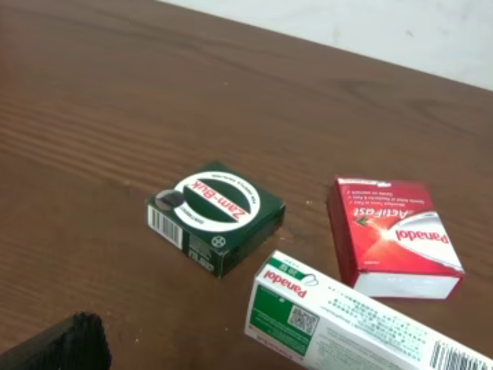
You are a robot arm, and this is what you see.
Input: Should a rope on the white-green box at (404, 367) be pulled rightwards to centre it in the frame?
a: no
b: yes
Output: a
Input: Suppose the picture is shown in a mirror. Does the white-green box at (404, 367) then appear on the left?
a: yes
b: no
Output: a
